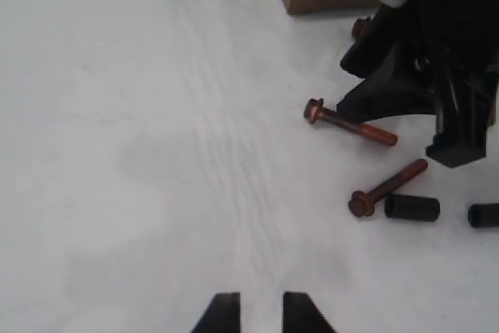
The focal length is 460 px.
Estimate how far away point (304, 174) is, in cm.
33.6
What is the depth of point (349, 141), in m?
0.353
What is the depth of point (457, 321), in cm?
31.4
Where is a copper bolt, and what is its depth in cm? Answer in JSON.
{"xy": [315, 112], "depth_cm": 34.4}
